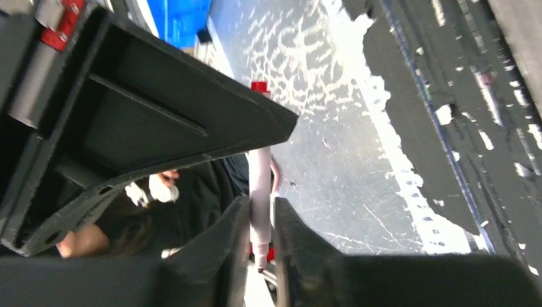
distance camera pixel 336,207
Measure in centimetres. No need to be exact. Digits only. 42
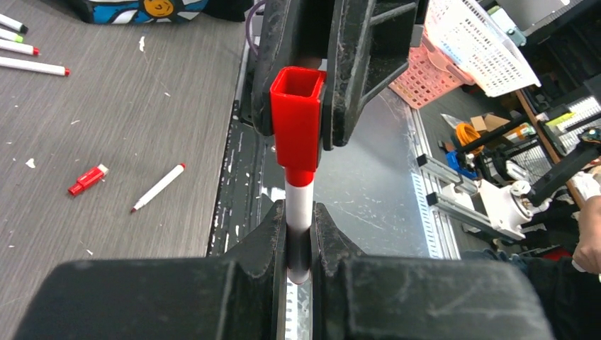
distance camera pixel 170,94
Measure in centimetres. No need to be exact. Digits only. 43
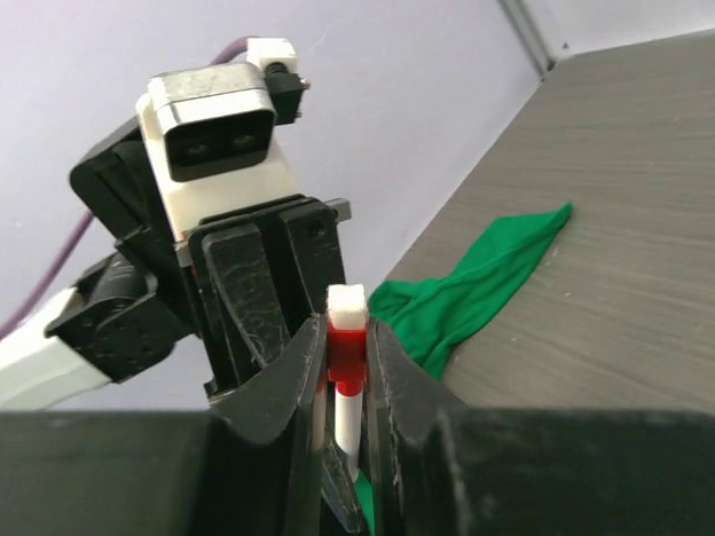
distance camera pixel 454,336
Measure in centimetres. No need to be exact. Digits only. 56
